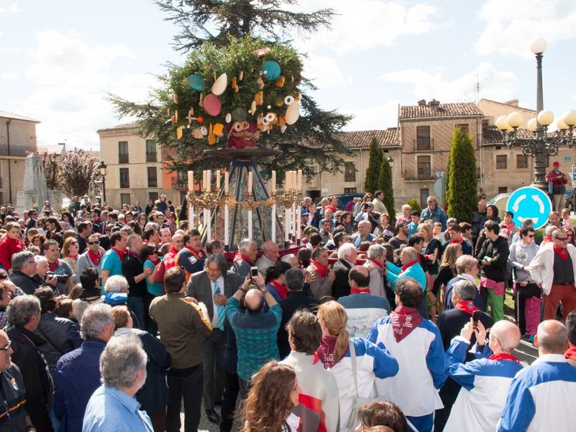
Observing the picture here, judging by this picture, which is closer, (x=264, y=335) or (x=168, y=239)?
(x=264, y=335)

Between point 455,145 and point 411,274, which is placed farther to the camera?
point 455,145

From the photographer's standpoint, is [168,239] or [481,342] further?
[168,239]

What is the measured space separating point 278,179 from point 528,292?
508 inches

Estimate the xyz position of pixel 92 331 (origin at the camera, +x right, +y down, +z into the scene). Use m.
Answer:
(-1.38, 0.82, 3.82)

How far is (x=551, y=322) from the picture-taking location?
360cm

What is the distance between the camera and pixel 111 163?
1898 inches

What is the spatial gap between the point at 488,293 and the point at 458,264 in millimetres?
2801

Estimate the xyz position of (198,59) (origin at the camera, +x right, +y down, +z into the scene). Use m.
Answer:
(-1.37, -2.39, 8.26)

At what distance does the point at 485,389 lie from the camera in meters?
3.76

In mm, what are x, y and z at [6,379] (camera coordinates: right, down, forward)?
(-1835, 1067, 3503)

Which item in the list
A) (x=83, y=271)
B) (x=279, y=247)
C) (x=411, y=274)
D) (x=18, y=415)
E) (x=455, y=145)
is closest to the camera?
(x=18, y=415)

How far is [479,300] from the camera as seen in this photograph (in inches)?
253

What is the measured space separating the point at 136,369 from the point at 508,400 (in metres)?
2.33

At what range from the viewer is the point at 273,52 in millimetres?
8405

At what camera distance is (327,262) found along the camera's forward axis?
21.4 ft

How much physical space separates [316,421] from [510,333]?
146 centimetres

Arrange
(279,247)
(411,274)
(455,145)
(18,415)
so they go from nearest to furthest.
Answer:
(18,415)
(411,274)
(279,247)
(455,145)

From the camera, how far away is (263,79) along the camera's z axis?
815cm

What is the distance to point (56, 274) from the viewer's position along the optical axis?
7.02 metres

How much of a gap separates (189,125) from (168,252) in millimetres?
2077

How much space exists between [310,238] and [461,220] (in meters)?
7.81

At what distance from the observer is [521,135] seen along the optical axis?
1389 inches
